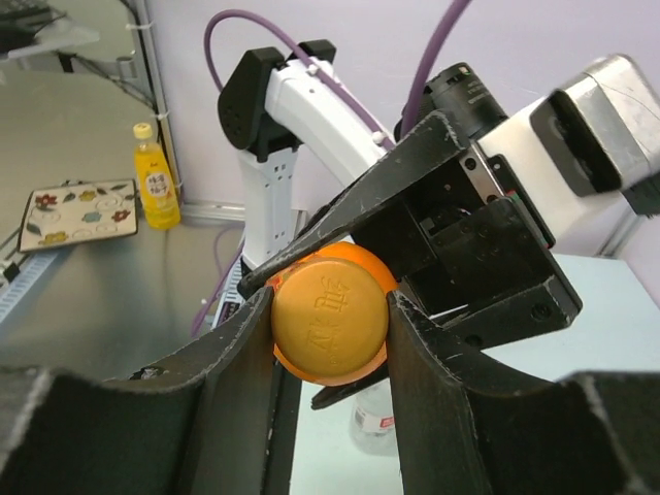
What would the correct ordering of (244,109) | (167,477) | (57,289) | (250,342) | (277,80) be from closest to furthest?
(167,477)
(250,342)
(277,80)
(244,109)
(57,289)

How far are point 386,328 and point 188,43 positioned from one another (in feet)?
2.432

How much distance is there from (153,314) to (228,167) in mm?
351

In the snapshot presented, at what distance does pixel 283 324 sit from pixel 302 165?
775 mm

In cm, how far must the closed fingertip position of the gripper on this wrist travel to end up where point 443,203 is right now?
8.8

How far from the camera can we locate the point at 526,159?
0.178 metres

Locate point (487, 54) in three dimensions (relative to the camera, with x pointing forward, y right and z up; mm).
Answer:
(703, 269, 345)

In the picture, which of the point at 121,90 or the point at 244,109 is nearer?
the point at 244,109

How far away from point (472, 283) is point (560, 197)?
5.5 centimetres

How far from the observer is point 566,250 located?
0.979m

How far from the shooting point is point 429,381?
0.081m

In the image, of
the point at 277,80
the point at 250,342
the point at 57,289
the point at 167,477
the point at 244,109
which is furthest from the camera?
the point at 57,289

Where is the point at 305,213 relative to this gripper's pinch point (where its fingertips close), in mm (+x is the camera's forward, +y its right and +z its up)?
(793, -66, 101)

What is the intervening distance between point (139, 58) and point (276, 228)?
17.06 inches

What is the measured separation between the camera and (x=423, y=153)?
182 millimetres

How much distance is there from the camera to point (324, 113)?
355mm

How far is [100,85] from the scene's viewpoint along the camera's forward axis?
2.467ft

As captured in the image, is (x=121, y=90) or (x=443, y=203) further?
(x=121, y=90)

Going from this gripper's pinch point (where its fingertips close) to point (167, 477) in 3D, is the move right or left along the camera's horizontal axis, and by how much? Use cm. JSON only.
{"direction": "left", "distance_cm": 2.4}

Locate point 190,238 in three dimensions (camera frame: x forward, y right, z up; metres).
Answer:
(0.839, -0.301, 0.024)

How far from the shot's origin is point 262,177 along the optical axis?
482 mm

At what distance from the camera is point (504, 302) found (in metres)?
0.177

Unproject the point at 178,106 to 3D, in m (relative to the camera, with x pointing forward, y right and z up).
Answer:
(0.781, -0.304, 0.280)

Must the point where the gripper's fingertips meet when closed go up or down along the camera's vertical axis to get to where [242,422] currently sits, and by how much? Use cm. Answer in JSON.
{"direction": "down", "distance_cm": 2.3}

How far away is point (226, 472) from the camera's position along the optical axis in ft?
0.263

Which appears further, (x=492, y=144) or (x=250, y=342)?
(x=492, y=144)

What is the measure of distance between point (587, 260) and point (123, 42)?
3.413 ft
